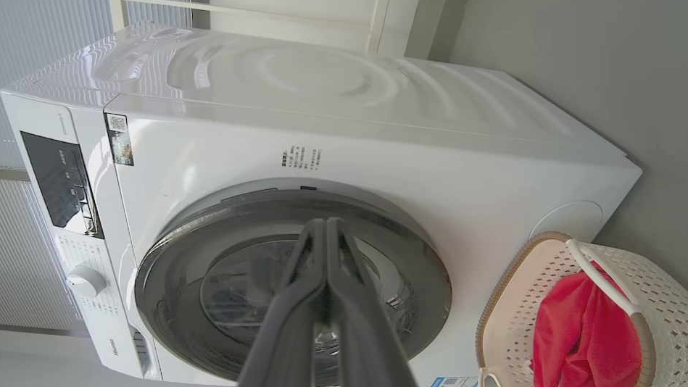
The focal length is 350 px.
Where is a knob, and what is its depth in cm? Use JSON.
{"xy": [85, 280], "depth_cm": 57.8}
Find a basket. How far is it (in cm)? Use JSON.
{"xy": [684, 343], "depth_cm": 33.7}
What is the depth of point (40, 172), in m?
0.483
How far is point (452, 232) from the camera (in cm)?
52.8
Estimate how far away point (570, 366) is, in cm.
46.4
